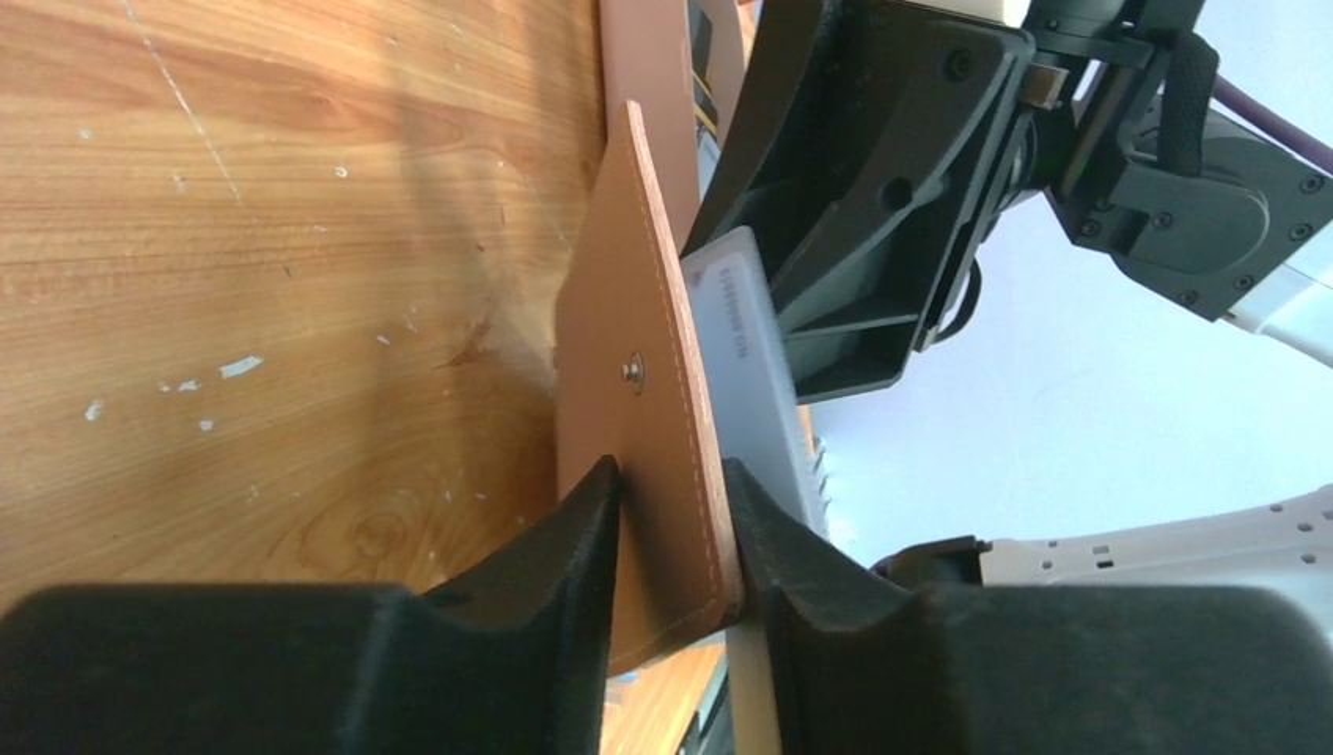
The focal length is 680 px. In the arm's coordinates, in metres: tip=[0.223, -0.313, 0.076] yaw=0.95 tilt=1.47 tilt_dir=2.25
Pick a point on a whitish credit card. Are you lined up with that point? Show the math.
Whitish credit card: pixel (752, 392)
Spot straight below the gripper: (421, 492)
Offset right in the picture ≈ 0.005 m
Offset up in the picture ≈ 0.018 m
Picture right, in the arm's axes = (cos(yaw), sin(yaw)) = (cos(0.95), sin(0.95)) = (0.582, 0.813)
Picture up, in the arm's axes = (-sin(yaw), cos(yaw)) = (-0.813, 0.582)
Move = offset right × picture right + offset up × picture up = 0.005 × (0.582, 0.813) + 0.018 × (-0.813, 0.582) = (-0.012, 0.015) m
Target = tip + move = (0.223, -0.313) + (-0.012, 0.015) = (0.211, -0.298) m
Length of the move = √((-0.012)² + 0.015²) = 0.019 m
Lined up (within 0.02 m)? 0.019 < 0.02, so yes
